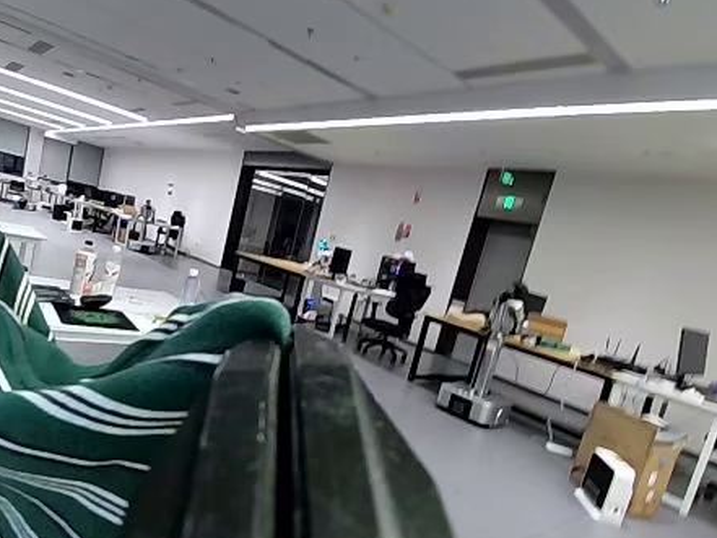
### Relative to point [400, 516], how far back does point [317, 345] sit, in centimetres? No need to be exact. Just the number.
3

### Given point [376, 483] and point [121, 325], return the one closer to the camera.
point [376, 483]

### how far is point [147, 369] from point [400, 516] in real life
Use centimetres. No need to be exact. Just the number.
6

